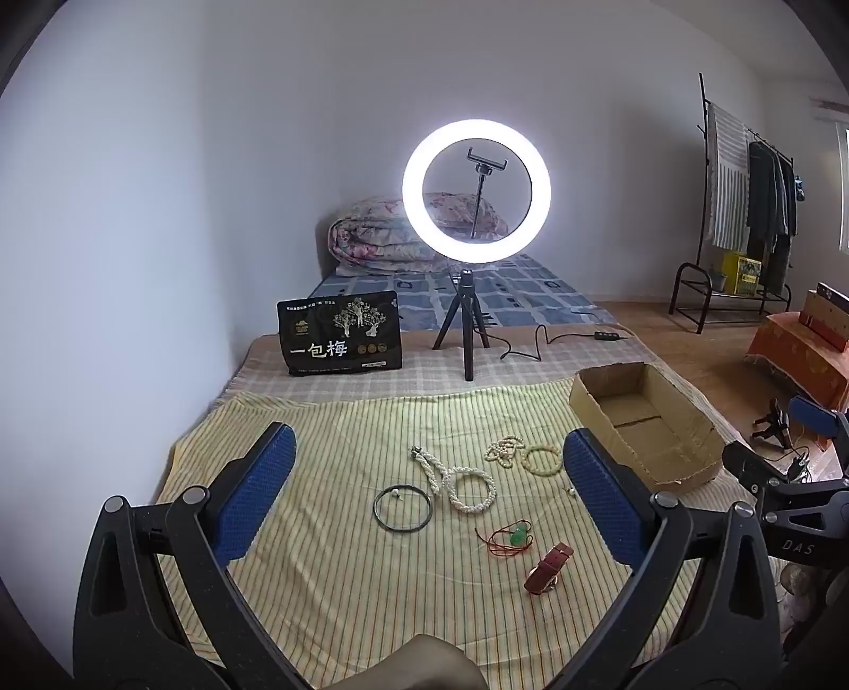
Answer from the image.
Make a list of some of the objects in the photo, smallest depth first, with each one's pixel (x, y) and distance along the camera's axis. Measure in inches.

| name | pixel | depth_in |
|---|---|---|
| red leather strap | [549, 566] | 8.7 |
| white braided rope | [449, 475] | 15.2 |
| cardboard box | [648, 425] | 17.0 |
| ring light | [422, 157] | 18.8 |
| black snack bag | [357, 333] | 24.0 |

